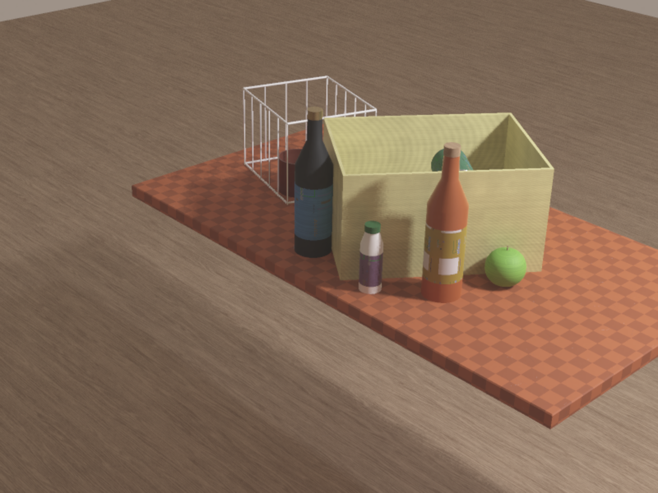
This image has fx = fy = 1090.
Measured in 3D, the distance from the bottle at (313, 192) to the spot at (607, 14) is 5.12 m.
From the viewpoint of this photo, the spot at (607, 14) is 6.73 m away.
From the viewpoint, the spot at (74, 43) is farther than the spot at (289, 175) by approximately 3.58 m.
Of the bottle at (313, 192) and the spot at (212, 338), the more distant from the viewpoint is the spot at (212, 338).
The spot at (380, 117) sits 2.27 m from the camera.
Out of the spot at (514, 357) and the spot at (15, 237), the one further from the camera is the spot at (15, 237).
